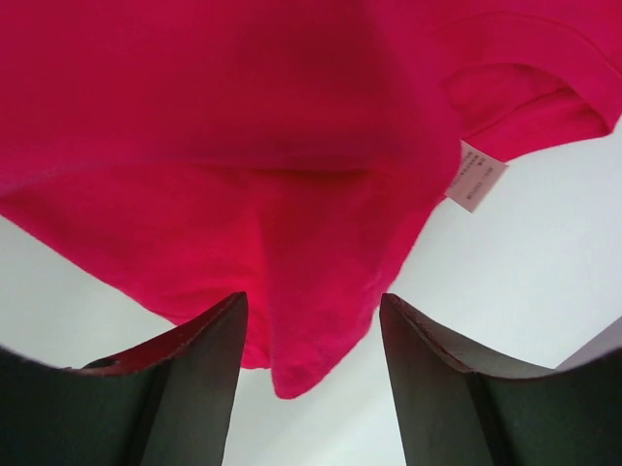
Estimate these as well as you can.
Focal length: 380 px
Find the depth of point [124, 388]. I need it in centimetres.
5.5cm.
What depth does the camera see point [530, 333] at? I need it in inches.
The depth is 12.3in.
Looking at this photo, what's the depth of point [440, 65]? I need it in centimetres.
Looks like 15.9cm.
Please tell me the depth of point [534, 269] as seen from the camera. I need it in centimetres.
It's about 26.5cm away.
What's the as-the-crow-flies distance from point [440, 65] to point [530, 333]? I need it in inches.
I'd say 9.8in.
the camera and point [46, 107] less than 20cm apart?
yep
